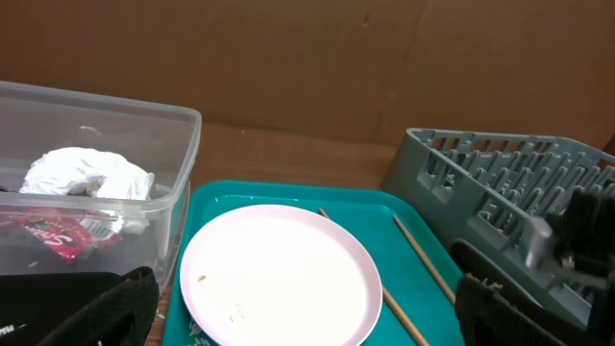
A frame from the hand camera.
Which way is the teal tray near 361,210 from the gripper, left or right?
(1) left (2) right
2
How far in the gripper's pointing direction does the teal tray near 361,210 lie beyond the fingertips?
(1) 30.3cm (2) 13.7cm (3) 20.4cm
1
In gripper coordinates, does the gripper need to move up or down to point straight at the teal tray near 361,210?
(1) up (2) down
2
